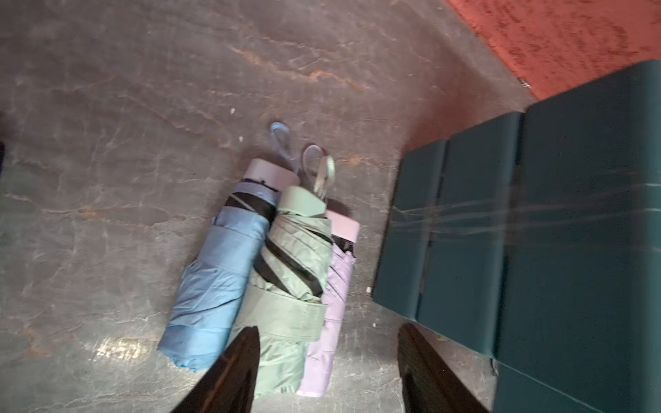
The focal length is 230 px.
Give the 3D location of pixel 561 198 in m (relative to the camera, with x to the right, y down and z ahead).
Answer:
(0.164, -0.004, 0.162)

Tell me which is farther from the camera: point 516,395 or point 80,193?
point 80,193

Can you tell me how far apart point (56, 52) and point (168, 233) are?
16.8 cm

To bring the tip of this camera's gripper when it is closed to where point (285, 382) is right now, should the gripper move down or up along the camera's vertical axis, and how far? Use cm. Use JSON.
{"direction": "down", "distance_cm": 8.4}

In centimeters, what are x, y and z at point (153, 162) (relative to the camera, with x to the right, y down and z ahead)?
(-16.4, -3.7, 21.7)

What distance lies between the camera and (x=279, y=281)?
0.191 metres

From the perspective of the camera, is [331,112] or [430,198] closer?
[430,198]

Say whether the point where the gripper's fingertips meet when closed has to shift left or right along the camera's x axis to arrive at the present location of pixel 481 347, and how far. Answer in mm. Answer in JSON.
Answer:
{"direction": "right", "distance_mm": 117}

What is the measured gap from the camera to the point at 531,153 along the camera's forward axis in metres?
0.189

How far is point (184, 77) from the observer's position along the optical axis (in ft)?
0.769

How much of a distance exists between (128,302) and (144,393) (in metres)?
0.075

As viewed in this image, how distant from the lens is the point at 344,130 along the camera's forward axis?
12.23 inches

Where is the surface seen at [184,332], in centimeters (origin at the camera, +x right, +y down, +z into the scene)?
(-11.0, 9.2, 17.7)

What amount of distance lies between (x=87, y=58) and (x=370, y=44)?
324 millimetres

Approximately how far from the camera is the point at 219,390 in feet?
0.212

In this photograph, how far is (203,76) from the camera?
0.242m

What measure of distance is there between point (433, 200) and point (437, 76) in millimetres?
255

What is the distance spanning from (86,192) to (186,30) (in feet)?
0.572

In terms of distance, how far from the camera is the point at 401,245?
0.285 metres

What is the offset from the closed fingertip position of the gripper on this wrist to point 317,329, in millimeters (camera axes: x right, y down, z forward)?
(-9, 55, 114)

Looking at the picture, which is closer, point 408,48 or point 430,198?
point 430,198

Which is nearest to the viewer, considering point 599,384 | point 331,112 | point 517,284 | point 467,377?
point 599,384

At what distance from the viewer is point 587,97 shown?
169 mm

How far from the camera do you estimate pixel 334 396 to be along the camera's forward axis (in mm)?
275

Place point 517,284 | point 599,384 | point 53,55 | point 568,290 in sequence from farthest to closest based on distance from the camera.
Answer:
1. point 53,55
2. point 517,284
3. point 568,290
4. point 599,384

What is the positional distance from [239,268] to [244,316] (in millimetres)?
36

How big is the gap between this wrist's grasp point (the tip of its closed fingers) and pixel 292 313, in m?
0.106
